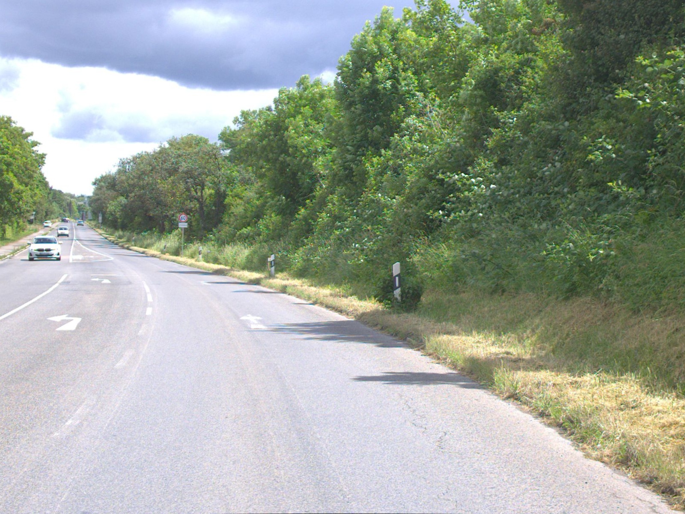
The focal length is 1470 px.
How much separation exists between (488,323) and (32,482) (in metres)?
13.5

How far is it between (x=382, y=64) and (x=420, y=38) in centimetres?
881

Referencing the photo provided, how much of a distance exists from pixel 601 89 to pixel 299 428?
46.6 feet

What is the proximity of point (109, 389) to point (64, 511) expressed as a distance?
20.5ft

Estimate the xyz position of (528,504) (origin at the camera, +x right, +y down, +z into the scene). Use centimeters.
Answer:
(106, 140, 837)

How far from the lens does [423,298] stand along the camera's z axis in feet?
83.8

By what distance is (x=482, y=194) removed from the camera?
27770mm

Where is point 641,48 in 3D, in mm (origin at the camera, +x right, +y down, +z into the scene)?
(4648, -3218, 22850)

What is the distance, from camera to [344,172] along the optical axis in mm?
53542

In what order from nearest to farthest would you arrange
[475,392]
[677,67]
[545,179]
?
[475,392] → [677,67] → [545,179]

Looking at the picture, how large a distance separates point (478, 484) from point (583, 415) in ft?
8.62

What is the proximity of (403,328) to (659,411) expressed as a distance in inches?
473

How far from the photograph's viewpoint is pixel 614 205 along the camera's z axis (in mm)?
20211

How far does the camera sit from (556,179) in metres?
26.0

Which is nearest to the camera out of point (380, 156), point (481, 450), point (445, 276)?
point (481, 450)

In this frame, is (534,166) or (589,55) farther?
(534,166)

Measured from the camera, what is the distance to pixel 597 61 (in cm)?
2471

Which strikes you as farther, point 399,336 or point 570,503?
point 399,336

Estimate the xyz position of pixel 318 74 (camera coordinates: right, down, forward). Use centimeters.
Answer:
(-112, -843, 6826)

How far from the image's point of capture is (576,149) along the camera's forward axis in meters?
24.6

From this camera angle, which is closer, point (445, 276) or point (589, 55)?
point (589, 55)

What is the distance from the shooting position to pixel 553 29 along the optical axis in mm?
27900

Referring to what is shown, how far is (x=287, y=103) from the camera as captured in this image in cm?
6773
